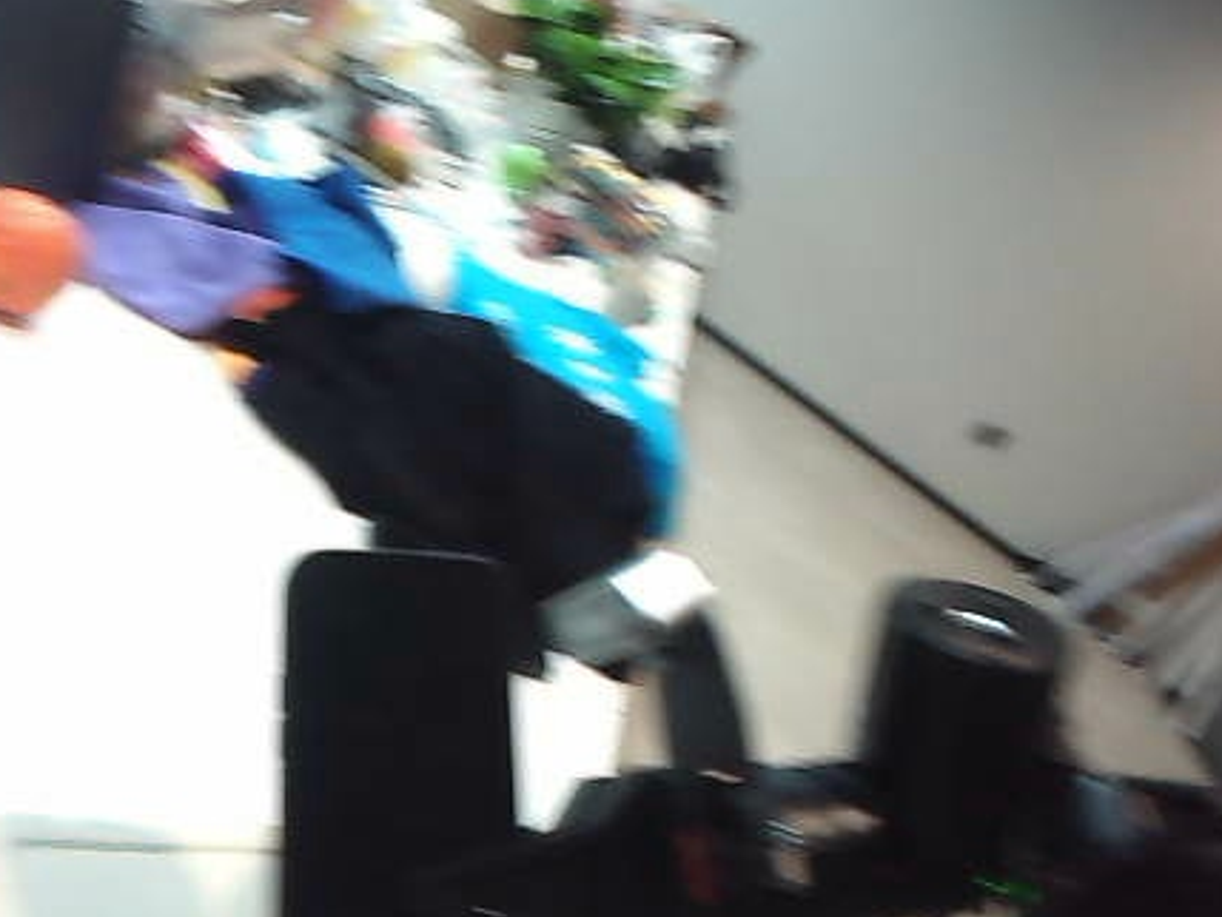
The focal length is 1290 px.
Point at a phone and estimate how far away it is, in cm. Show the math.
Position in the image: (391, 733)
Edges: (283, 823), (517, 823)
Size in pixels = 517 - 283 = 234 px
Real size: about 7.4 cm
Depth = focal length * real size / size in pixels = 1290 * 7.4 / 234 = 40.8 cm
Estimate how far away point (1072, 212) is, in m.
3.851
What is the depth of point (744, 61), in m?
3.933
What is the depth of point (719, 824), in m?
0.397
